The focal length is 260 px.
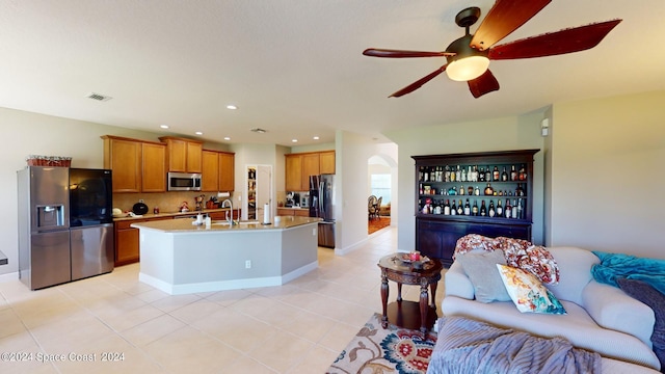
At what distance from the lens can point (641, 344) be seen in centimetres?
161

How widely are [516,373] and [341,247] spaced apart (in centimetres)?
429

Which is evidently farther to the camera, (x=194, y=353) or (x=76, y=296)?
(x=76, y=296)

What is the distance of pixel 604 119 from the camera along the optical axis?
3418 millimetres

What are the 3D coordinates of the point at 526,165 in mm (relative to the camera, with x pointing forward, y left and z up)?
(4078, -3018, 332)

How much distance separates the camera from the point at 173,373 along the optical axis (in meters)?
2.05

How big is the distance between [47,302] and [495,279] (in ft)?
16.6

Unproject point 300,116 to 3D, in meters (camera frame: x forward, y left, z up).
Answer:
(4.32, 0.52, 1.16)

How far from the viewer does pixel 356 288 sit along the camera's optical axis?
3732mm

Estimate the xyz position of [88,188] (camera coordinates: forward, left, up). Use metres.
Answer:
(4.14, 3.85, -0.02)

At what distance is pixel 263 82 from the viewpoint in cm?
291

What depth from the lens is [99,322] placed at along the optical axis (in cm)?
278

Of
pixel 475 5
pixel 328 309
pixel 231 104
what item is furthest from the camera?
pixel 231 104

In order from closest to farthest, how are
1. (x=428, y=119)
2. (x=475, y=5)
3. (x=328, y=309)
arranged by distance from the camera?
(x=475, y=5)
(x=328, y=309)
(x=428, y=119)

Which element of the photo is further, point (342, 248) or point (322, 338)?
point (342, 248)

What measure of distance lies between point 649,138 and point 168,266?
251 inches

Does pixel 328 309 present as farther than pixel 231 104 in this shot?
No

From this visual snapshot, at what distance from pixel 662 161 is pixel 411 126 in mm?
3214

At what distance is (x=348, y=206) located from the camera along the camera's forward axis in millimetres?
5875

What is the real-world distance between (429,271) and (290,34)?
240 centimetres

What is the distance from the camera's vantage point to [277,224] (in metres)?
3.87

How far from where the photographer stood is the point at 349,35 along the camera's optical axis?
203 centimetres

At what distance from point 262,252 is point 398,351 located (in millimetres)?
2222
